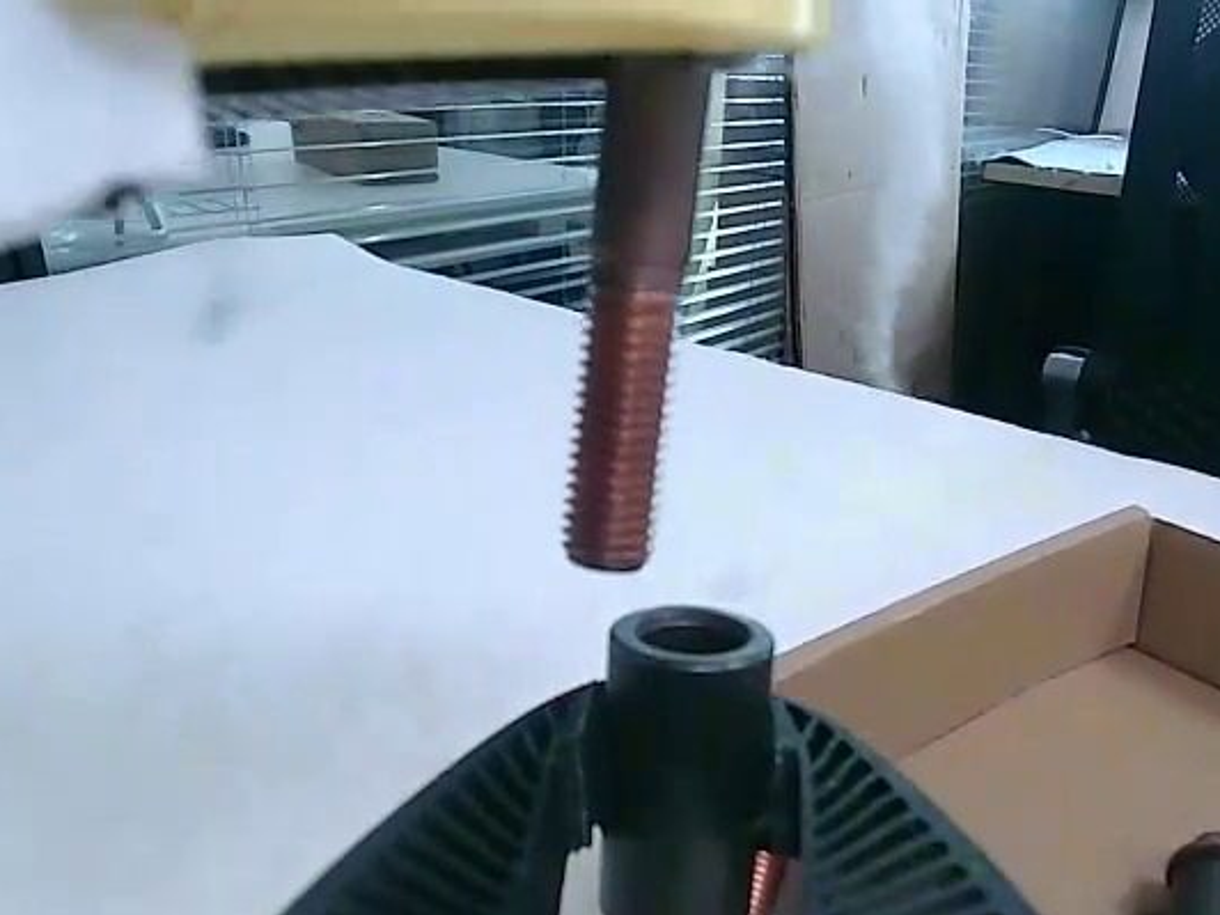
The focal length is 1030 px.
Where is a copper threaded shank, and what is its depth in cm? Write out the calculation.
Position in the image: (654, 92)
Edge pixels: (606, 570), (661, 59)
Apparent size = sqrt((661 - 606)**2 + (570 - 59)**2) = 514 px
Physical size ~ 4.5 cm
Distance = focal length * physical size / apparent size = 1030 * 4.5 / 514 = 9.0 cm
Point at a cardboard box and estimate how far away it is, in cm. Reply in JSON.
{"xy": [1134, 686], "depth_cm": 27.1}
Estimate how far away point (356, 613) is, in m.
0.29
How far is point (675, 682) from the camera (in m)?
0.12
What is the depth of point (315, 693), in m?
0.26
